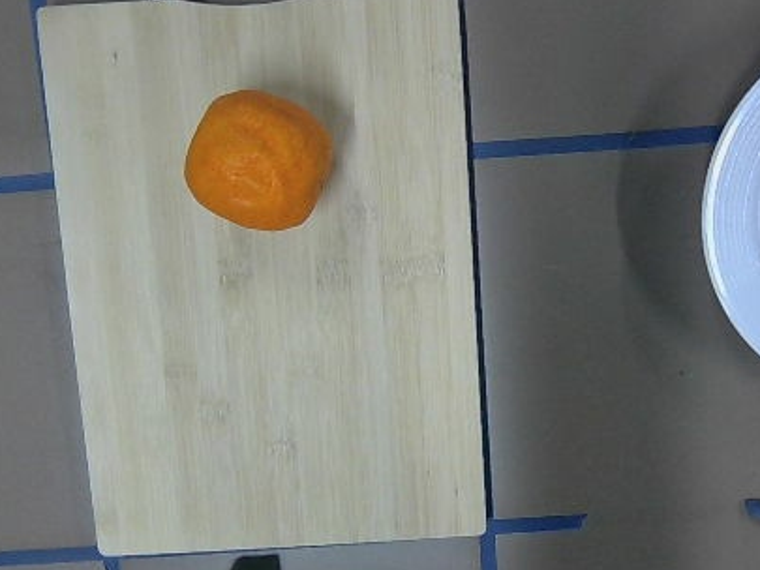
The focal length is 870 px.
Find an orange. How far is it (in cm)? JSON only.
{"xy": [261, 152], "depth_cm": 44.0}
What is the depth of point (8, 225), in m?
0.521
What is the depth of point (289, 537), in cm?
54.0
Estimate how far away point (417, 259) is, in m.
0.519
